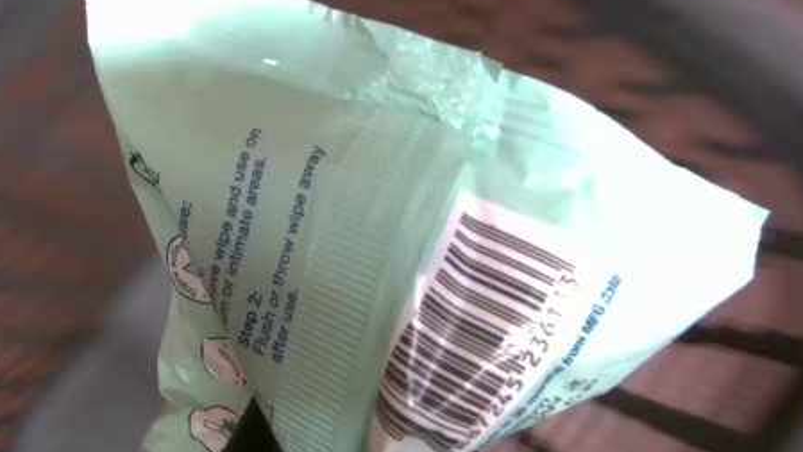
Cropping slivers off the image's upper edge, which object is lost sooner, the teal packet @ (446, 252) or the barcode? The teal packet
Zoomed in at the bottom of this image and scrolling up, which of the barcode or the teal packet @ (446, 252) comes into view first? The barcode
